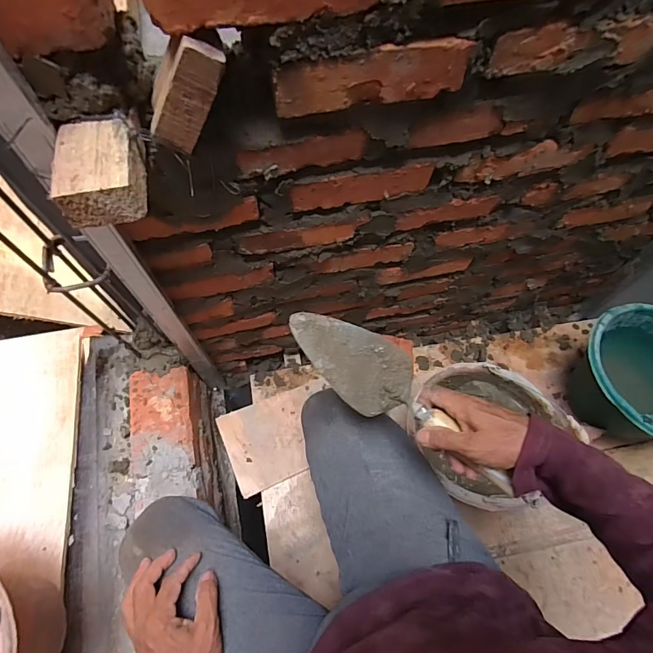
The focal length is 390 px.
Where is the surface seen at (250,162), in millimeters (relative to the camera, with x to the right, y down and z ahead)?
(-80, -171, 435)

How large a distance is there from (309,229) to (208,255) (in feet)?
0.463

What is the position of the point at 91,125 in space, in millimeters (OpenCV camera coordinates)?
(-198, -167, 348)

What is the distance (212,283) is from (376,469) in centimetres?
36.0

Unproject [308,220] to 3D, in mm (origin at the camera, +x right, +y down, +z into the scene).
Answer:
(-23, -137, 536)

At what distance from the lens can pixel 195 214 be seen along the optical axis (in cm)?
47.2

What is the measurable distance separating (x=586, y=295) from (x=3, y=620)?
3.895ft

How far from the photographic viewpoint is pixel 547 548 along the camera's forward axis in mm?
709

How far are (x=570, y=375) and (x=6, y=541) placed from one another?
1.095 meters

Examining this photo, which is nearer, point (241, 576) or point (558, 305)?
point (241, 576)

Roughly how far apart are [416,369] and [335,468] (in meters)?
0.413

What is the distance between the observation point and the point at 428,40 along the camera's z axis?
367mm

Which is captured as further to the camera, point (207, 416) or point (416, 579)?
point (207, 416)

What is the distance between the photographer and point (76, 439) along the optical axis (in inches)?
26.13

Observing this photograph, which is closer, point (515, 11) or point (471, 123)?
point (515, 11)

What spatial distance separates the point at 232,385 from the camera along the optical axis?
924mm

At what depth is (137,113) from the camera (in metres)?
0.384

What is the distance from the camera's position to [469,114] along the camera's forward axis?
1.482 feet

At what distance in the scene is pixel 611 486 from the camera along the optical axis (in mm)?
329

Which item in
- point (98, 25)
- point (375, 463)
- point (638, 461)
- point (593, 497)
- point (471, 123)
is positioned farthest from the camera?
point (638, 461)

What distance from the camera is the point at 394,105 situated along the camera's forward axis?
0.419 meters

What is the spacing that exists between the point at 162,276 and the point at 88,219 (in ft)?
0.731

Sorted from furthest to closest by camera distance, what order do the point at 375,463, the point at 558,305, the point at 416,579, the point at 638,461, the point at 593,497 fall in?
the point at 558,305 → the point at 638,461 → the point at 375,463 → the point at 416,579 → the point at 593,497
